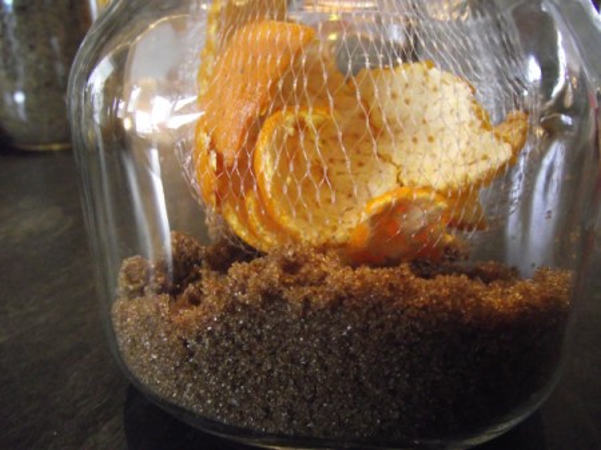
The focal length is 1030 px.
range to the surface at <452, 110>: 0.24 m.
measured distance the surface at <318, 26> to the orange rind segment at <436, 127>: 0.04 m.
depth reading for the surface at <318, 26>: 0.24 m.
camera depth of the orange rind segment at <436, 127>: 0.24 m.
lens-to-surface at <545, 60> distance: 0.24 m.
the surface at <194, 385> depth estimate: 0.23 m.
the surface at <452, 110> to the surface at <194, 385> dist: 0.09 m.
